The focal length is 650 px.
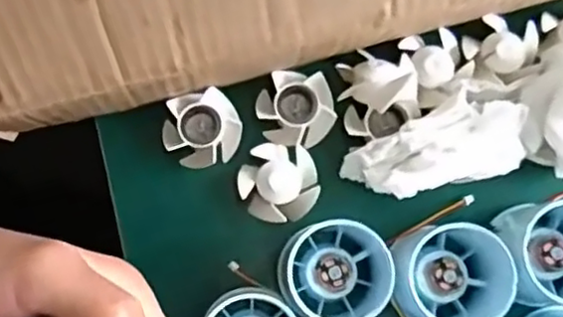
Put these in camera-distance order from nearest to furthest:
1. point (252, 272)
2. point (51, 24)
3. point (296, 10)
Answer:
point (51, 24), point (296, 10), point (252, 272)

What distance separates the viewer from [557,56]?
0.372m

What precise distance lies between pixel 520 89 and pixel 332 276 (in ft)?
0.484

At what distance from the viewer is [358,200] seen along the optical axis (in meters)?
0.367

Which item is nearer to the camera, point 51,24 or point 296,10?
point 51,24

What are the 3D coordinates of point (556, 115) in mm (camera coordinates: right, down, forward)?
(140, -22, 344)

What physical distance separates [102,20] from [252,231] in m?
0.141

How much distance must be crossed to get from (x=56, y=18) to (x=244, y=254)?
161 mm

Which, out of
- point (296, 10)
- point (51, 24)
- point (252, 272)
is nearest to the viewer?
point (51, 24)

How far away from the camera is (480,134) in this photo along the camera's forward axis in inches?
13.60

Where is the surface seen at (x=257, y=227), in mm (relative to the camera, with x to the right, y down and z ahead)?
(-14, 38, 362)

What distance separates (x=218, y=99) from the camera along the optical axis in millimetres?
366

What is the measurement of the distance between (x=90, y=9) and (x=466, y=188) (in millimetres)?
226

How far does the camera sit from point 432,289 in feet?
1.131

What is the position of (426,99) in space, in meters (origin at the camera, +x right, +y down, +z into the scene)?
(0.081, -0.033, 0.374)

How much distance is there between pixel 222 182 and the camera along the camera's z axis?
1.203ft

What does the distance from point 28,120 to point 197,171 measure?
9.6cm

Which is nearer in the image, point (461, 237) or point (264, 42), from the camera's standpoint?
point (264, 42)

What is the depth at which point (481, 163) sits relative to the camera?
0.344 metres

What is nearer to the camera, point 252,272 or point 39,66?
point 39,66

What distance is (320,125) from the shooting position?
364mm

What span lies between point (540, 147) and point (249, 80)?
0.547 ft

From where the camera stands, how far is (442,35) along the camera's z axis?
382 mm
